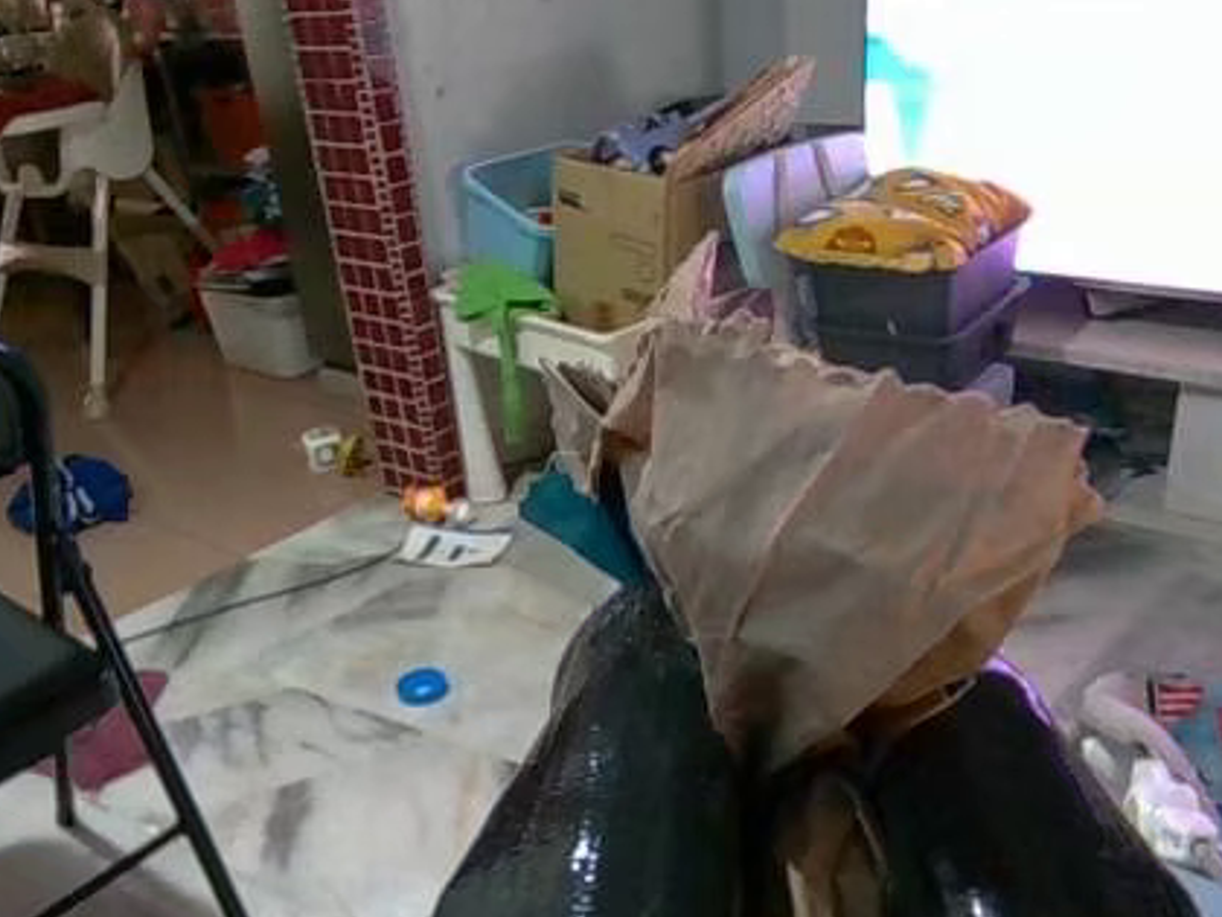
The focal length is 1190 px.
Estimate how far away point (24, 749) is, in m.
1.03
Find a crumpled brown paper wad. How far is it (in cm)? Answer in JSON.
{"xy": [842, 525], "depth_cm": 6.8}
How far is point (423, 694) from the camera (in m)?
1.64
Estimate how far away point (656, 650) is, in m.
0.07
